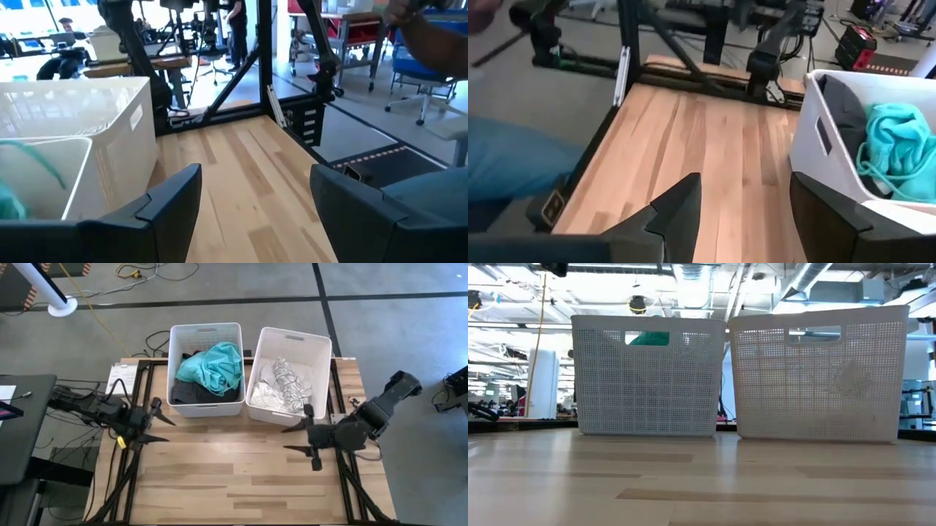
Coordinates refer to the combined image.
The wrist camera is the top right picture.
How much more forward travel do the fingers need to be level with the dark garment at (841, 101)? About 14.9 in.
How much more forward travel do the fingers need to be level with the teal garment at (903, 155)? About 9.7 in.
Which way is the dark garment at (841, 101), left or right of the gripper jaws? Right.
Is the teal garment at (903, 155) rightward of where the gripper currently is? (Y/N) Y.
